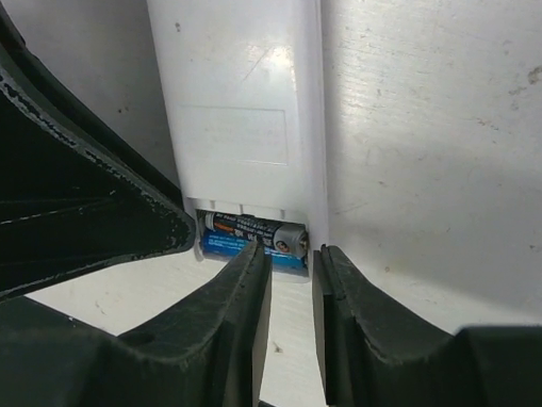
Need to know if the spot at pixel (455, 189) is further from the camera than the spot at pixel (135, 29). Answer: no
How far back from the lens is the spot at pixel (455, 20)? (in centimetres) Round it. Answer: roughly 13 cm
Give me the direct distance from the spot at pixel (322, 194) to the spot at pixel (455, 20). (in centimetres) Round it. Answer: roughly 7 cm
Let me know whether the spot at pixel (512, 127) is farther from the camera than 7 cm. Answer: yes
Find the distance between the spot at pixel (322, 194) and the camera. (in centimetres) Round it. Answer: roughly 16 cm
